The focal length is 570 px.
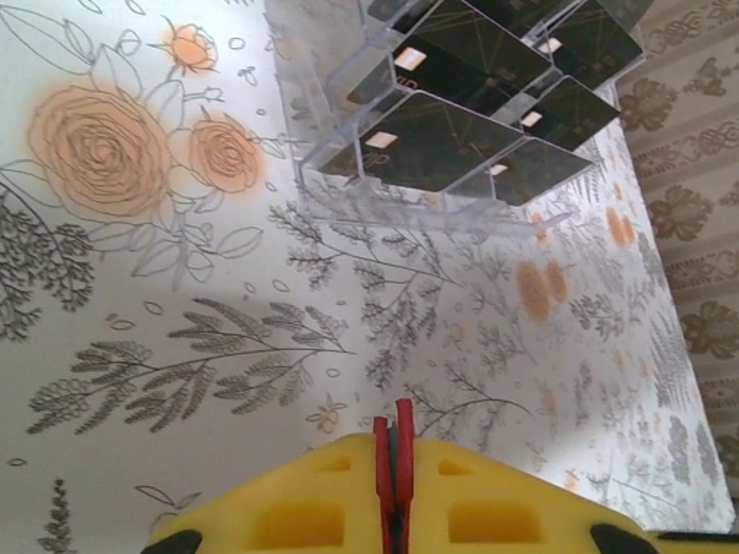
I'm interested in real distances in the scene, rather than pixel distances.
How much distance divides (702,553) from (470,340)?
0.492ft

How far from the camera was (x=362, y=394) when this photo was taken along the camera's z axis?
21.4cm

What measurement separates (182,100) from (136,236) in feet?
0.17

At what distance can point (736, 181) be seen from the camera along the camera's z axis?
610mm

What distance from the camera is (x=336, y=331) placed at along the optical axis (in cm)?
21.1

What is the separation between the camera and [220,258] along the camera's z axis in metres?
0.18

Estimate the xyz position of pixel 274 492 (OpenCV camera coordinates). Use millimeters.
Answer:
(-12, 28, 73)

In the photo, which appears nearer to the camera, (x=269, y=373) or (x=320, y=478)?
(x=320, y=478)

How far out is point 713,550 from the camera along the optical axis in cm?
13.7

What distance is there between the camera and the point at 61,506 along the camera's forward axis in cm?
13.2

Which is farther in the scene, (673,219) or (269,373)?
(673,219)

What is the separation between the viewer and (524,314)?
330mm

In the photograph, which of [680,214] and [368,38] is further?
[680,214]

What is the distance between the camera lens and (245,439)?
172mm

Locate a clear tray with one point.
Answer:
(315, 126)

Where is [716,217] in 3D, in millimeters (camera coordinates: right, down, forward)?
(396, -67, 625)

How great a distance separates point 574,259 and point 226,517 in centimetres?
38.9
